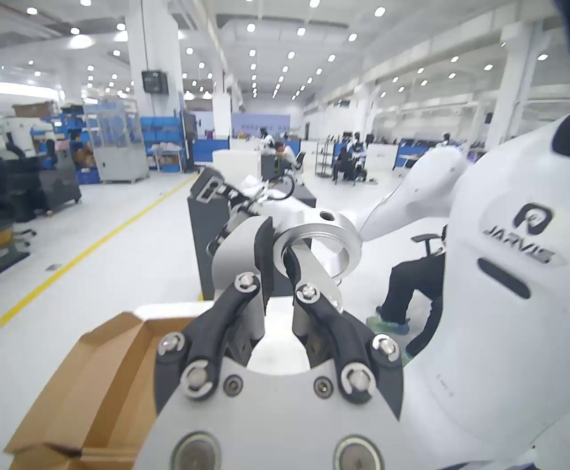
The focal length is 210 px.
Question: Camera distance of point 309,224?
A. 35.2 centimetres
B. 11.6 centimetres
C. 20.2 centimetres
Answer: B. 11.6 centimetres

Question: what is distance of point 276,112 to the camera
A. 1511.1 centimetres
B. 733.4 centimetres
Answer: B. 733.4 centimetres

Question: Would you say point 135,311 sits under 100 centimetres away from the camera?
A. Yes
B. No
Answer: A. Yes

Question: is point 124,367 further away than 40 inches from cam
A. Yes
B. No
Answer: B. No

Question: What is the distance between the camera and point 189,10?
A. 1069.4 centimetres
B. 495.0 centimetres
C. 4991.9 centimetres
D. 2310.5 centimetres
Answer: B. 495.0 centimetres

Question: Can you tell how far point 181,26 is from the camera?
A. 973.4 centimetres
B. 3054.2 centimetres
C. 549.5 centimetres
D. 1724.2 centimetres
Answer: C. 549.5 centimetres

